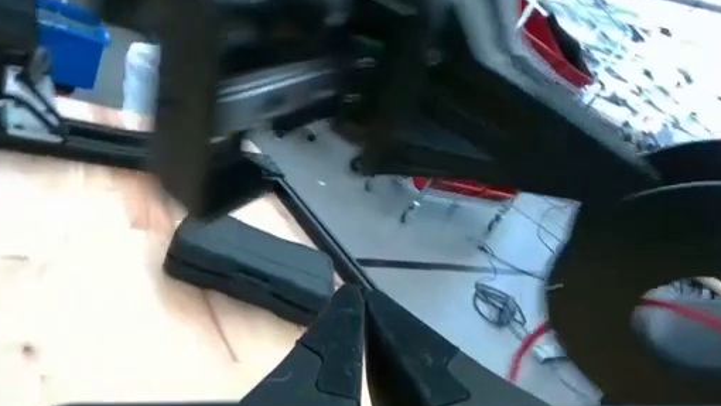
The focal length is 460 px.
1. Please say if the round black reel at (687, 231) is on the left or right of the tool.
right
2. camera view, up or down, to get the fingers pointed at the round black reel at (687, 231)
up
